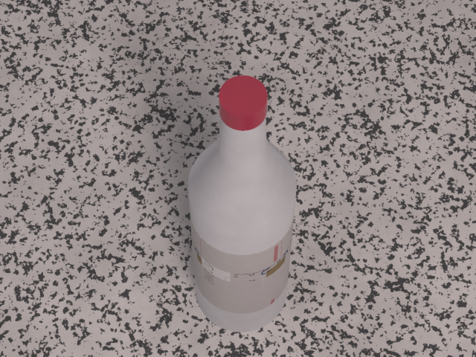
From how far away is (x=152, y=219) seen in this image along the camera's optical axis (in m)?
1.046

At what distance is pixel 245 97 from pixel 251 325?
0.291 m

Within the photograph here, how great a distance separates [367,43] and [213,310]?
0.312 metres

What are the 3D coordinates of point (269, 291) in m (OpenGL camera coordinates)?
(0.024, -0.087, -0.939)

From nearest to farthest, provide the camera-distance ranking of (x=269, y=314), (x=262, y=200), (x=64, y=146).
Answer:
(x=262, y=200)
(x=269, y=314)
(x=64, y=146)

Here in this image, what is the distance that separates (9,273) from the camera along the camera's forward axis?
40.23 inches

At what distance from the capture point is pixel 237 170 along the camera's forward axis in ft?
2.626

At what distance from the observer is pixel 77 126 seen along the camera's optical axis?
1.090 meters

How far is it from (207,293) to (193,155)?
0.165m

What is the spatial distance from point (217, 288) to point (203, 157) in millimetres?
136

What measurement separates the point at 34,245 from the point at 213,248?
0.745ft

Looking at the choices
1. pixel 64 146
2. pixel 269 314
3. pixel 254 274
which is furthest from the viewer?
pixel 64 146

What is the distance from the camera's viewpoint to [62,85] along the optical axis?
3.643ft

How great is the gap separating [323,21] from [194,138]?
0.175 metres

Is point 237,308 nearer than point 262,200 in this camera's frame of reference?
No

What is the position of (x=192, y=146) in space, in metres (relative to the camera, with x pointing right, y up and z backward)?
(-0.041, 0.029, -1.080)

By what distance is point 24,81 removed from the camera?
1.112m

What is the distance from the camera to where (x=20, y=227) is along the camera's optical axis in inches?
41.02

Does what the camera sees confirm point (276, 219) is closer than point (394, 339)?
Yes

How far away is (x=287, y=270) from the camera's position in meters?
0.948

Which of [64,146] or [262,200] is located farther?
[64,146]

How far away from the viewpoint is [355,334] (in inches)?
39.23

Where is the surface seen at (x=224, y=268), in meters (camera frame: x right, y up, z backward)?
(-0.010, -0.066, -0.892)
